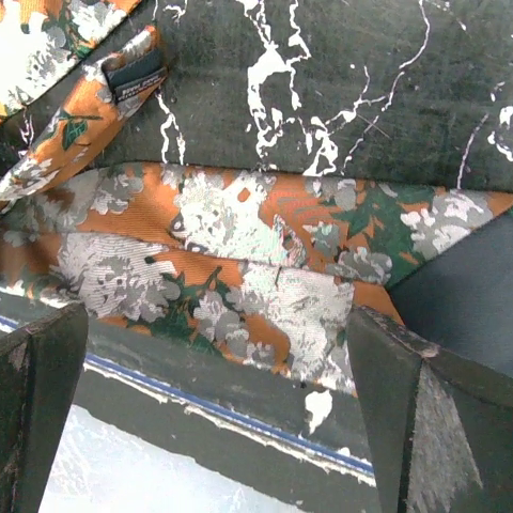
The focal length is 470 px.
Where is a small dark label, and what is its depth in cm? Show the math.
Position in the image: (142, 84)
Opposite edges: (114, 96), (166, 73)
Span in the image = sqrt((166 - 114)^2 + (96 - 73)^2) = 57 px
True span ≈ 2.1 cm
Depth = focal length * true span / span in the image = 470 * 2.1 / 57 = 17.3 cm
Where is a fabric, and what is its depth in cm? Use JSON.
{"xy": [220, 259], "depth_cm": 17.8}
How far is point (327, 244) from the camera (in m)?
0.161
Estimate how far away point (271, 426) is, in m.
0.242
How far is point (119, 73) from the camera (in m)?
0.147
